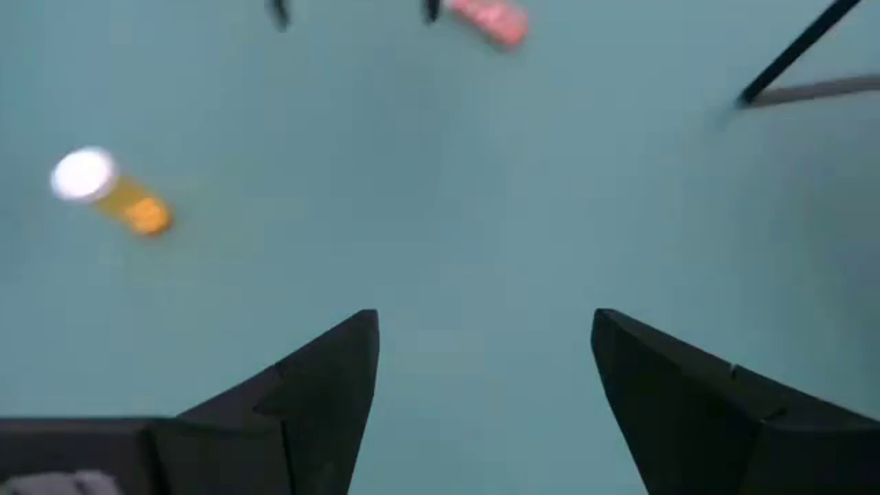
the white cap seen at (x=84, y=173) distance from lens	0.216m
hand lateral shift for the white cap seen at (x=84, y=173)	0.186m left
